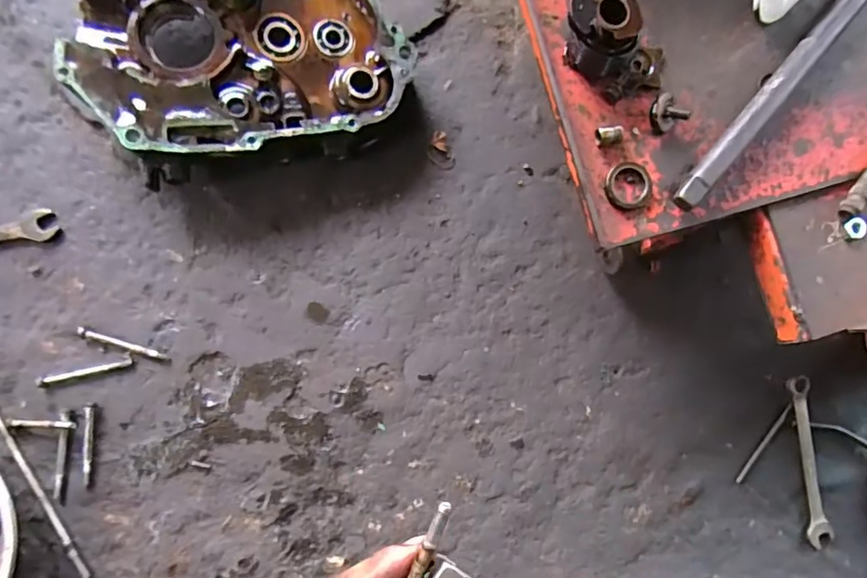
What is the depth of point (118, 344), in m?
0.419
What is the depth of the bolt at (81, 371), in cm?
41.9
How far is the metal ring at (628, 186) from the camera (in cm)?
30.7
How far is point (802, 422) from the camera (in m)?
0.475
